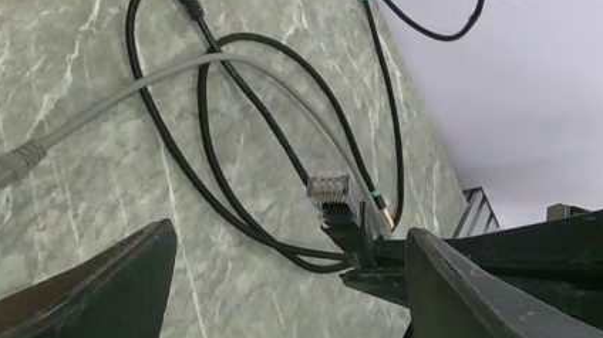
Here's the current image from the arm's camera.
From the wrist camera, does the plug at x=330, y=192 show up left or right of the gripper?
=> right
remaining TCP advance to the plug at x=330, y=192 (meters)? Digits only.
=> 0.009
